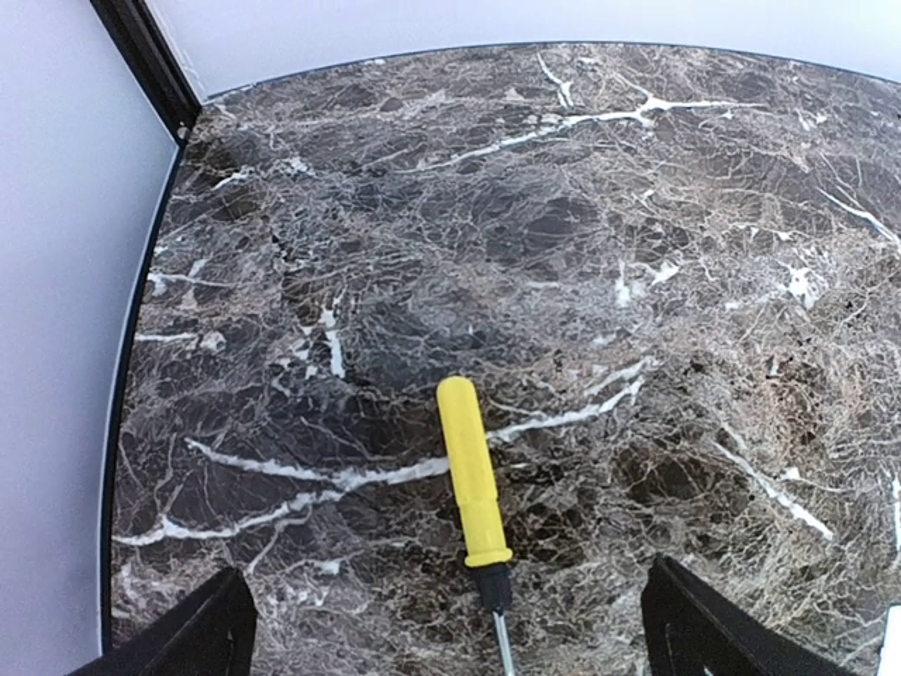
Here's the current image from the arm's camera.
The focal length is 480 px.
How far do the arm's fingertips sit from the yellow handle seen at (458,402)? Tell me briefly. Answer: I'd put it at 11.4 cm.
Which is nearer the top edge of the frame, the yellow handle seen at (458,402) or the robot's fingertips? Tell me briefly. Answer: The yellow handle seen at (458,402) is closer to the top edge than the robot's fingertips.
